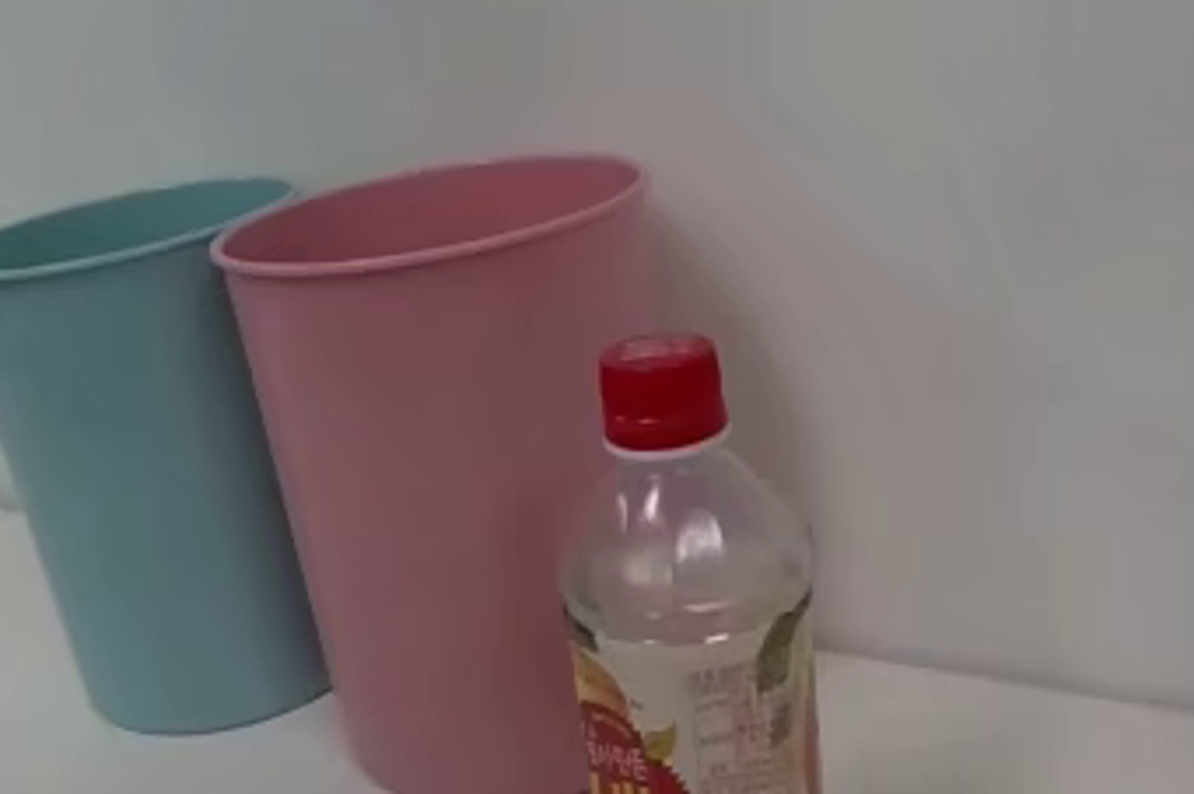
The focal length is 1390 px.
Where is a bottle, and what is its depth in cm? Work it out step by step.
Position in the image: (702, 729)
Opposite edges: (578, 701), (815, 683)
Size in pixels = sqrt((815 - 578)^2 + (701 - 683)^2) = 238 px
Real size: about 6.4 cm
Depth = focal length * real size / size in pixels = 1390 * 6.4 / 238 = 37.4 cm
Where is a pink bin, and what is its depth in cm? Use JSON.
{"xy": [439, 470], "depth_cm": 47.4}
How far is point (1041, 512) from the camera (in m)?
0.522
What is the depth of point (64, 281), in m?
0.535
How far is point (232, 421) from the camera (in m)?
0.570
